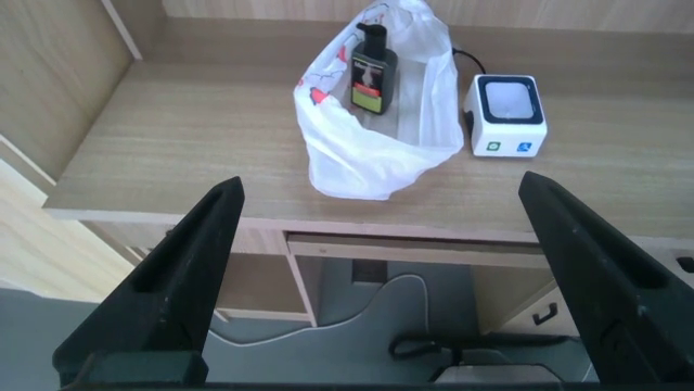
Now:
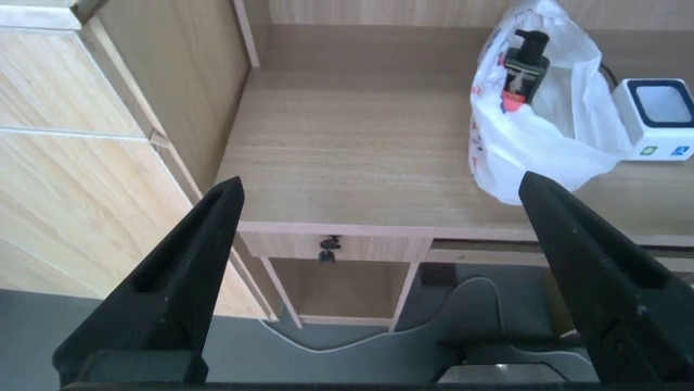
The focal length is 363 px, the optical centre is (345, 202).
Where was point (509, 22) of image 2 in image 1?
[359, 16]
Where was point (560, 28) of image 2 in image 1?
[426, 24]
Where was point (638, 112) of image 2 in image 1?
[481, 108]
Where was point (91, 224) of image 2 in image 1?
out of view
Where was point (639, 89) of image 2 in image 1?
[489, 85]
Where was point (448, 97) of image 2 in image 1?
hidden
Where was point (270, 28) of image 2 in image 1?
[163, 21]
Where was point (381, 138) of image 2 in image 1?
[239, 131]
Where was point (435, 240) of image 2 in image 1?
[287, 233]
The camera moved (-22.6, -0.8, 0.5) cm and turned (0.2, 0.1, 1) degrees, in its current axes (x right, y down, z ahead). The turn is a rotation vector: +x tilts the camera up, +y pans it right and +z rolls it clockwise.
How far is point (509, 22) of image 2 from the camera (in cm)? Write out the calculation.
In image 1: (359, 16)
Lens distortion: small
Without the rotation = (359, 16) rotated by (-0.2, -0.1, -1) degrees = (355, 17)
Parallax in x = 355 - 509 = -154 px
Pixels from centre = 355 - 345 = 10 px
Depth = (focal length · move right - pixels from centre · move ahead) / parallax = (363 · (-22.6) - 10 · 0.5) / (-154) = (-8203.8 - 5) / (-154) = -8208.8 / (-154) = 53.3 cm
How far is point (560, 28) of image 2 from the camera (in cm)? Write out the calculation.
In image 1: (426, 24)
Lens distortion: small
Without the rotation = (426, 24) rotated by (-0.2, -0.1, -1) degrees = (422, 24)
Parallax in x = 422 - 560 = -138 px
Pixels from centre = 422 - 345 = 77 px
Depth = (focal length · move right - pixels from centre · move ahead) / parallax = (363 · (-22.6) - 77 · 0.5) / (-138) = (-8203.8 - 38.5) / (-138) = -8242.3 / (-138) = 59.7 cm
